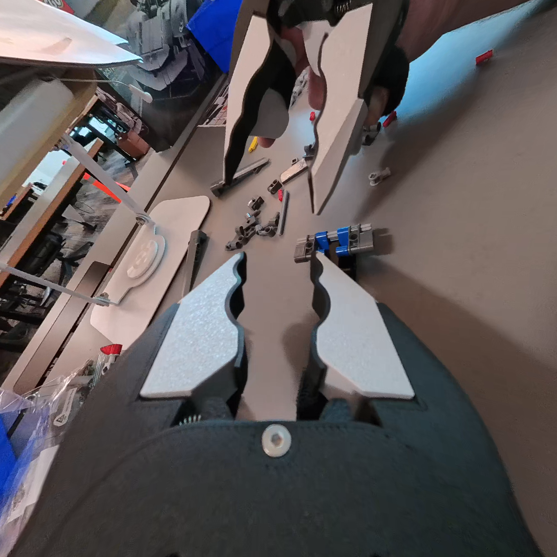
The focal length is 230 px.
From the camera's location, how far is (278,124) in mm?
199

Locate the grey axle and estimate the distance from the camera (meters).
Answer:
(284,212), 0.232 meters

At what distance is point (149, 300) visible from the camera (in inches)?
11.52

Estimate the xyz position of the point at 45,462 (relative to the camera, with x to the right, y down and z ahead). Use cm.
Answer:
(-21.7, 17.2, 21.8)

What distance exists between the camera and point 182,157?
46.3 centimetres

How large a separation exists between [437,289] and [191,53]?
2.218 feet

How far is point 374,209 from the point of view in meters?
0.18

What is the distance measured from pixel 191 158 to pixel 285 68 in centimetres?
32.3

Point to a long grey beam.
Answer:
[241, 175]

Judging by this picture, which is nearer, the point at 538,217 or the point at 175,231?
the point at 538,217

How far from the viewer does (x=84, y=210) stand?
3.97 meters

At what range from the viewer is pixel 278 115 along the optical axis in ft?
0.63

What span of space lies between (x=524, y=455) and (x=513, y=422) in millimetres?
12

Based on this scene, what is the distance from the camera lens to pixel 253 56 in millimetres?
154

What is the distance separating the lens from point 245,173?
29.7cm

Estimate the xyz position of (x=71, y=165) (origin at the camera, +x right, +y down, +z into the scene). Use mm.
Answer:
(-1299, -710, 1469)

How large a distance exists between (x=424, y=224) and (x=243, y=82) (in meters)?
0.16

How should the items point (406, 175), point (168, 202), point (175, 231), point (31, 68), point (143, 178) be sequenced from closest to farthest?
point (406, 175) → point (31, 68) → point (175, 231) → point (168, 202) → point (143, 178)
